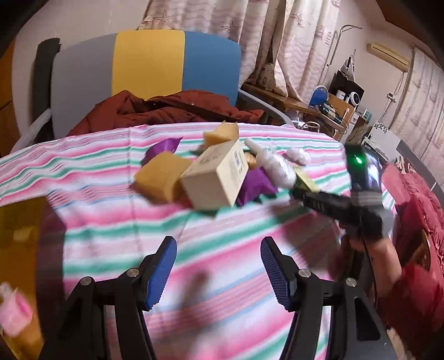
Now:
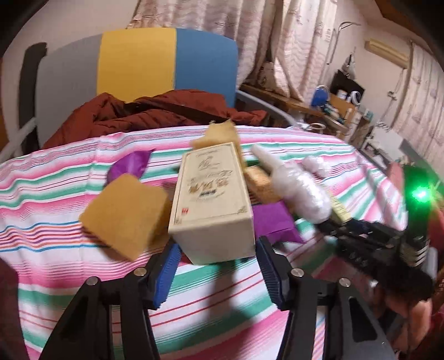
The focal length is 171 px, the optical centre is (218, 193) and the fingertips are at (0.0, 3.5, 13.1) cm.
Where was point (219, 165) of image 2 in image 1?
[224, 151]
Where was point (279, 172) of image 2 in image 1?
[261, 154]
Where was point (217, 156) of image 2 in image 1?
[223, 145]
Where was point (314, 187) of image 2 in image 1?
[284, 163]
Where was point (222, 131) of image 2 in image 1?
[229, 129]
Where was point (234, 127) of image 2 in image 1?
[237, 126]
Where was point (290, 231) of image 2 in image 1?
[266, 186]
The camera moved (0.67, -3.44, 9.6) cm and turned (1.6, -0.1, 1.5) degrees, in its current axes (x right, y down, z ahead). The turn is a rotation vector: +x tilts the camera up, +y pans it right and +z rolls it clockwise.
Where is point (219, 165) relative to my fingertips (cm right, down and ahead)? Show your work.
Same point in image 1: (224, 151)
Lens distortion: too large to triangulate
Depth by eye: about 13.5 cm
Right of the camera = (x - centre x) * depth / focal length = (219 - 218) * 13.5 / 171 = 0.1 cm
Down from the camera = (y - centre y) * depth / focal length = (165 - 193) * 13.5 / 171 = -2.2 cm
From the fingertips = (right, down, depth) - fingertips = (0.1, -2.2, 13.5) - (0.0, 3.5, 13.1) = (0.1, -5.7, 0.4) cm
Would the fingertips close on that exact spot? no
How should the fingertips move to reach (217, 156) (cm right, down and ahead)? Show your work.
Same point in image 1: (223, 145)
Lens distortion: small
Without the rotation = (223, 145) rotated by (-1.6, 0.1, -1.5) degrees = (222, 150)
Disparity in y = 150 - 156 = -6 px, too small to triangulate
Depth by eye: about 14.4 cm
Right of the camera = (x - centre x) * depth / focal length = (217 - 218) * 14.4 / 171 = -0.1 cm
Down from the camera = (y - centre y) * depth / focal length = (156 - 193) * 14.4 / 171 = -3.1 cm
From the fingertips = (right, down, depth) - fingertips = (-0.1, -3.1, 14.4) - (0.0, 3.5, 13.1) = (-0.1, -6.6, 1.3) cm
Would the fingertips close on that exact spot? no
